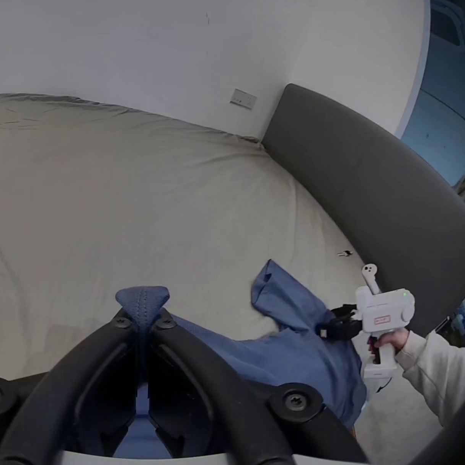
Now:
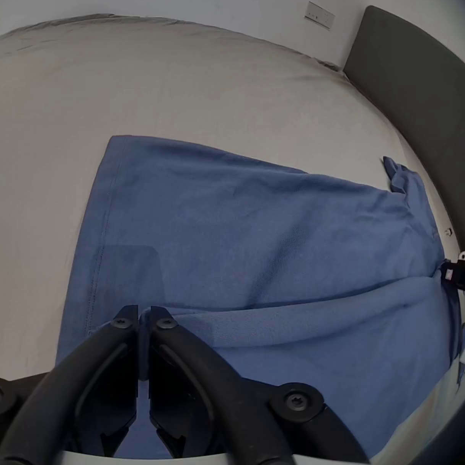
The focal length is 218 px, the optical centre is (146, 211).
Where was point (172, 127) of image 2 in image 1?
[111, 207]
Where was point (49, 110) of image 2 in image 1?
[45, 190]
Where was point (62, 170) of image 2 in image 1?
[59, 226]
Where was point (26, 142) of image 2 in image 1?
[36, 209]
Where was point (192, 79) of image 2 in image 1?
[126, 174]
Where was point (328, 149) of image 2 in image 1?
[206, 214]
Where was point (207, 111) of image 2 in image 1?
[131, 197]
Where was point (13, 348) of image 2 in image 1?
[43, 296]
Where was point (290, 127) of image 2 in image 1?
[181, 203]
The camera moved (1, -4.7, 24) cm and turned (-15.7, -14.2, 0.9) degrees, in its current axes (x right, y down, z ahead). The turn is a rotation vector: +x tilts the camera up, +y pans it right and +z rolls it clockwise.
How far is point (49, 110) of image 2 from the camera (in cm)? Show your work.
In image 1: (45, 190)
Lens distortion: too large to triangulate
Depth ~ 25.2 cm
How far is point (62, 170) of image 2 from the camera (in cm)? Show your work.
In image 1: (59, 226)
Lens distortion: too large to triangulate
Depth ~ 19.1 cm
